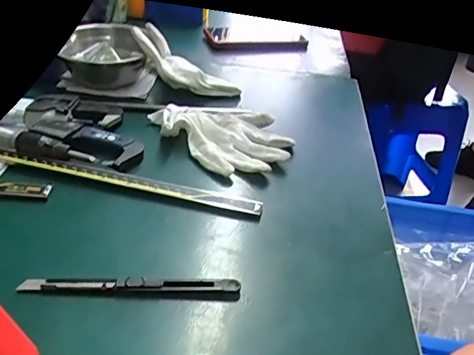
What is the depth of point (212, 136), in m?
0.482
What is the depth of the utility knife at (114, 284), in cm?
33.2
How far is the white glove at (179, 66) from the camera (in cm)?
57.3
